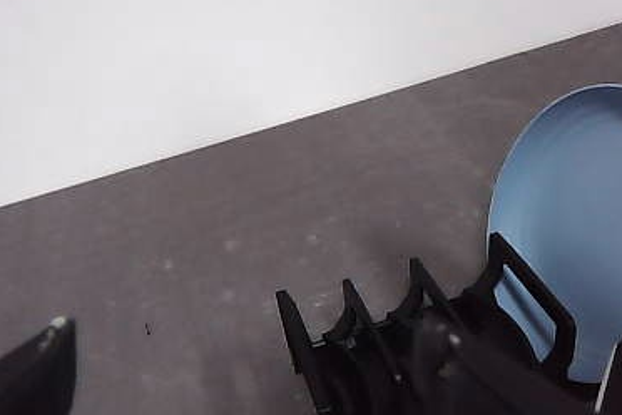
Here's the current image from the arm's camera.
- the rack located at 361,372 lateral offset from jaws (mm): right by 82
- the rack located at 361,372 distance to camera (mm): 553
